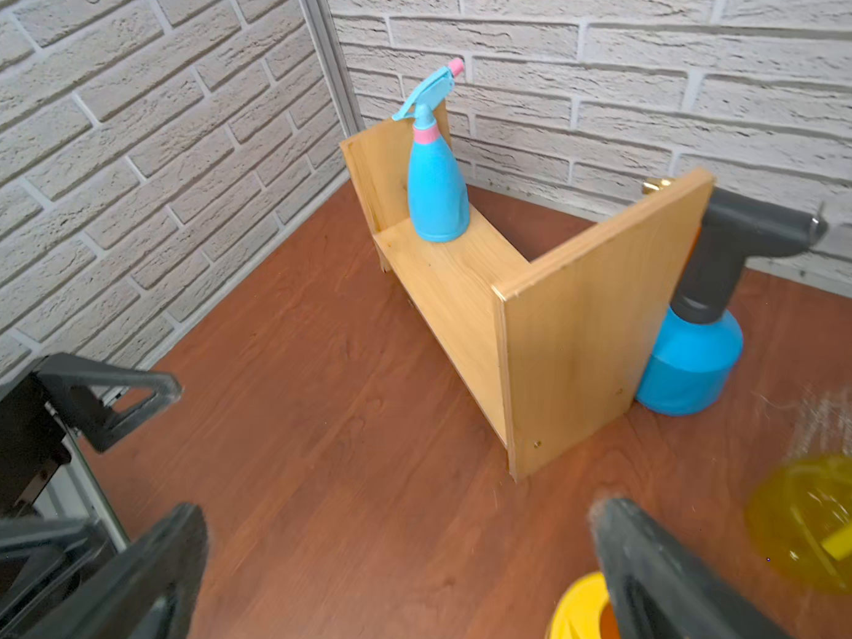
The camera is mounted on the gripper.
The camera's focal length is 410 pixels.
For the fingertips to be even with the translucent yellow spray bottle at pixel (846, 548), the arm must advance 10 cm.
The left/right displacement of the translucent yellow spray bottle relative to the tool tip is 28 cm right.
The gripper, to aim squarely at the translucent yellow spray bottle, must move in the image down.
